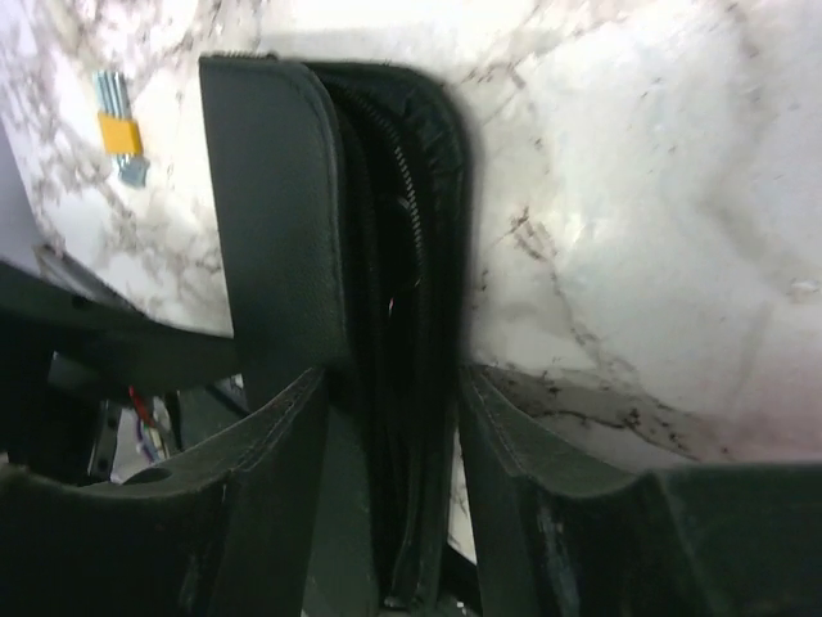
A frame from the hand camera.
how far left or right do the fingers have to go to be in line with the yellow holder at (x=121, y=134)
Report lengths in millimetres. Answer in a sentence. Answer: The side offset from the fingertips to the yellow holder at (x=121, y=134) works out to 152mm to the left.
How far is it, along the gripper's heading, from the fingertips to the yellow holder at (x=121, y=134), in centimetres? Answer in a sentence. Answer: The fingertips would draw level with the yellow holder at (x=121, y=134) after a forward move of 16.9cm.
